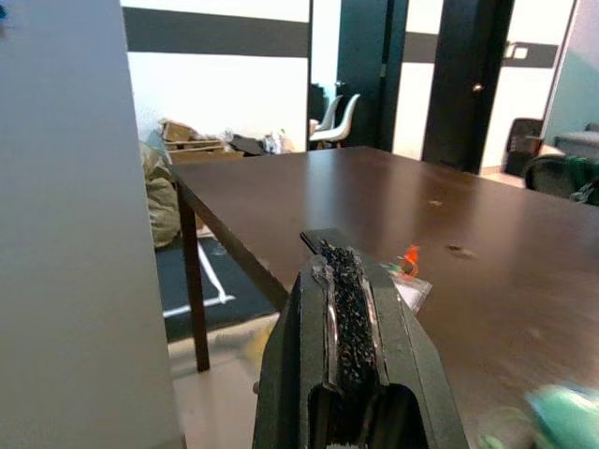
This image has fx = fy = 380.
Depth-wise, of the spot at 510,433 and the spot at 383,252, the nearer is the spot at 510,433.
Of the spot at 113,126 and the spot at 523,313, the one in front from the camera's view is the spot at 523,313.
Along the camera's viewing axis, the spot at 128,110 is 63.7 cm out.
Taking depth into account, the spot at 383,252 and the spot at 119,97 are 49.1 cm apart.
Along the camera's viewing axis, the spot at 119,97 is 62.5 cm out.
The spot at 134,148 lies at roughly 66.2 cm from the camera.
